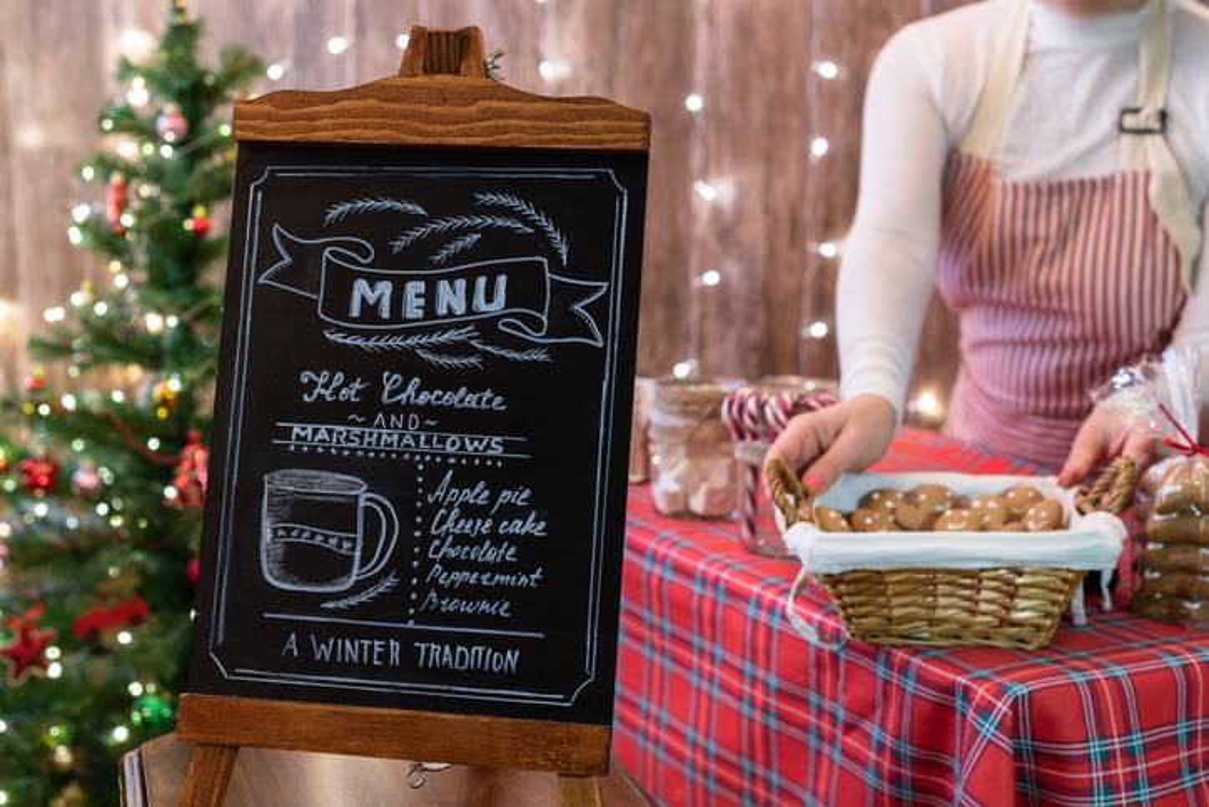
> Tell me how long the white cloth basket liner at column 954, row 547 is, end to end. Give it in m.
Approximately 0.300 metres.
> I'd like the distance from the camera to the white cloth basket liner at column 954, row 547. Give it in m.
Somewhere near 1.052 metres.
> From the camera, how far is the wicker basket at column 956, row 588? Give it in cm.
Close to 107.6 centimetres.
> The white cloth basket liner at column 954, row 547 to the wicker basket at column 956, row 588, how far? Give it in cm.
Looks like 4.7 centimetres.
